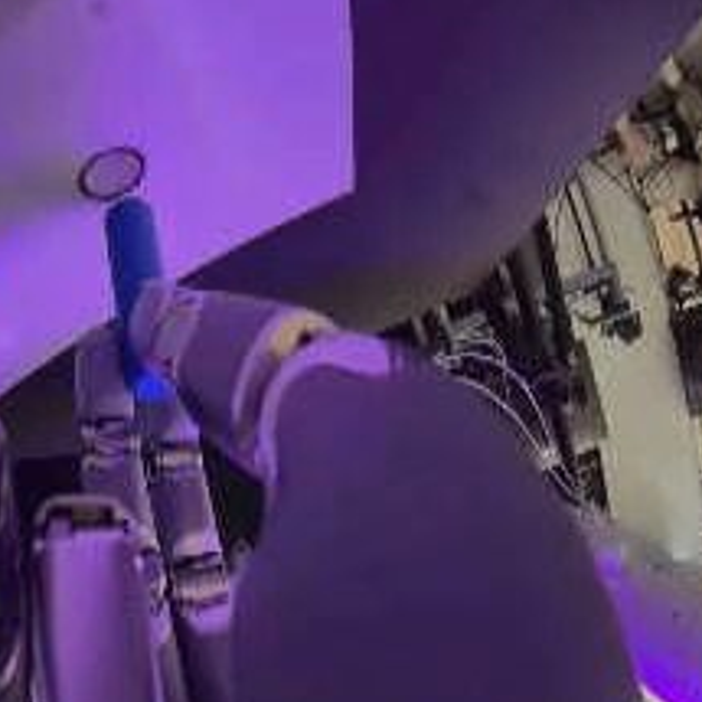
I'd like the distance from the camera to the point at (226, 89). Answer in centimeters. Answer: ~13.0cm
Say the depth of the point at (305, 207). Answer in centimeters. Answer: ~22.9cm
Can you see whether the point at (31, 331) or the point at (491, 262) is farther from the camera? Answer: the point at (491, 262)
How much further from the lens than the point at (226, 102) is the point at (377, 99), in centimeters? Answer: ~4.4cm
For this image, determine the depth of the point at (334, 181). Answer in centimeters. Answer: ~21.9cm
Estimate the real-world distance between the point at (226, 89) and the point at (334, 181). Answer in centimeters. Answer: ~9.4cm
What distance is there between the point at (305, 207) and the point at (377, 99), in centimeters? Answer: ~6.5cm
